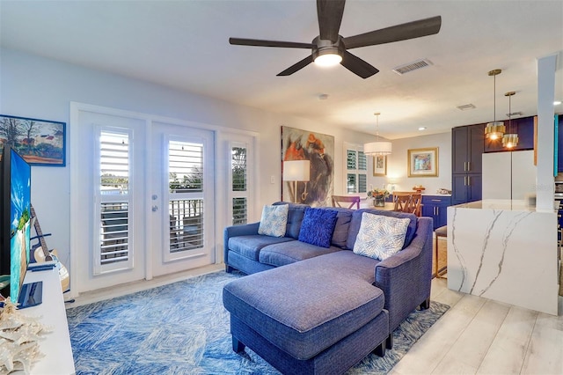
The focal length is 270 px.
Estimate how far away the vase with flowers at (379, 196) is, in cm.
422.3
